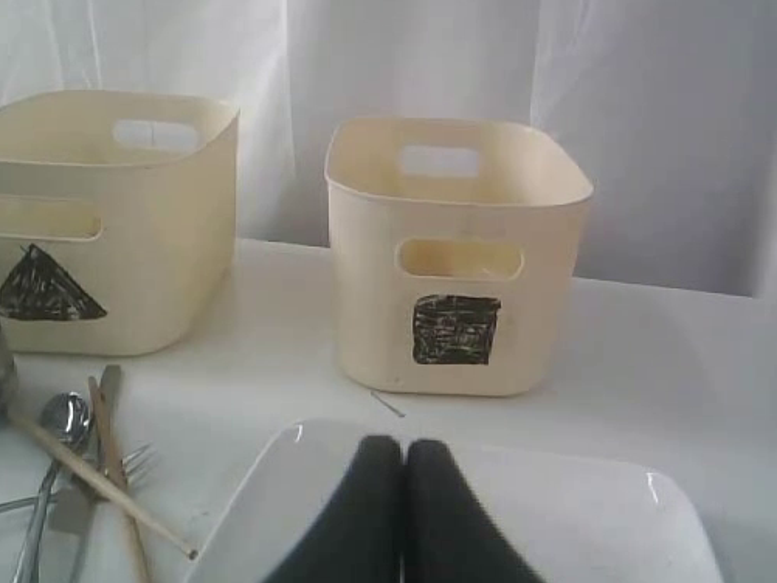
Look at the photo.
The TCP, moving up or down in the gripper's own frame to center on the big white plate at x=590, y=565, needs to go 20 cm down.
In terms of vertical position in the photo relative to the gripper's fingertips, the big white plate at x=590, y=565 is further down.
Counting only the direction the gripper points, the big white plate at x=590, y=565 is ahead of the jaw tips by 22 cm.
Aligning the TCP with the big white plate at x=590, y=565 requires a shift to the right.
